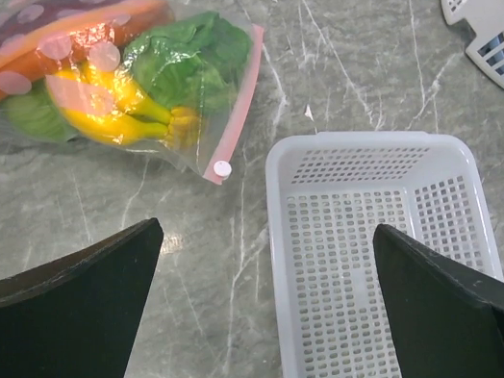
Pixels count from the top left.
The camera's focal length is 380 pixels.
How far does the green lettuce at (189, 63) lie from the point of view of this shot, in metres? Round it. The green lettuce at (189, 63) sits 0.35 metres from the camera.
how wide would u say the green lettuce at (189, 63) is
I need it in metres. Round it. For the green lettuce at (189, 63), the width is 0.11 metres.
